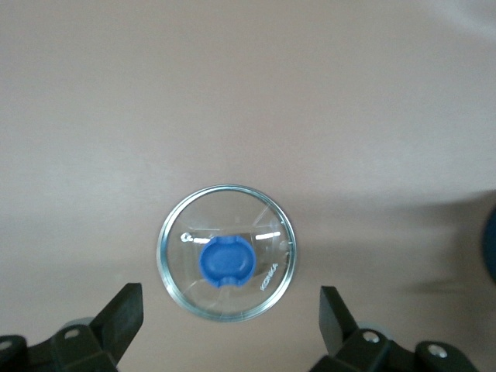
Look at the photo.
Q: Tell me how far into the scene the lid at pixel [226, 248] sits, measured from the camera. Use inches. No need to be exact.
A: 13 in
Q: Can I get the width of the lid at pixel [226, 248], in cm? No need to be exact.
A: 17 cm
